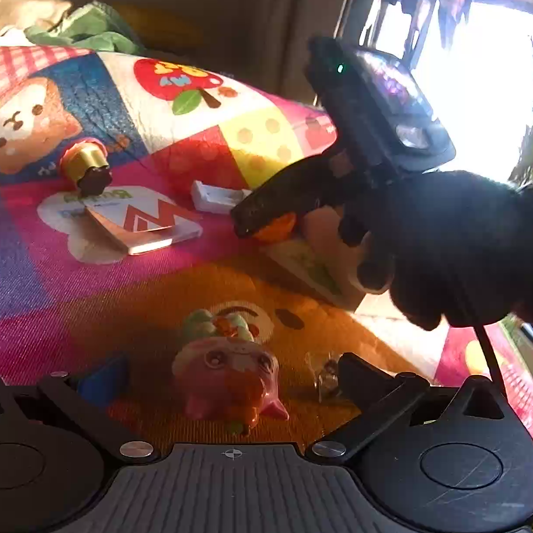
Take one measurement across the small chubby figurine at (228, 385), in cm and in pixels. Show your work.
Physical size: about 4.0 cm
Opposite edges: (182, 394), (277, 376)
Size in pixels = sqrt((277 - 182)^2 + (394 - 376)^2) = 97 px
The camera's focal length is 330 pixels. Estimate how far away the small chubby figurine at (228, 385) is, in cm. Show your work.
Depth = focal length * physical size / size in pixels = 330 * 4.0 / 97 = 13.6 cm
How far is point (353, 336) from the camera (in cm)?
24.1
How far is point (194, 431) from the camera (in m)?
0.14
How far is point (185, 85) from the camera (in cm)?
38.6
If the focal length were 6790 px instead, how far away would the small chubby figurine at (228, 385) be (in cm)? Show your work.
Depth = focal length * physical size / size in pixels = 6790 * 4.0 / 97 = 280.0 cm
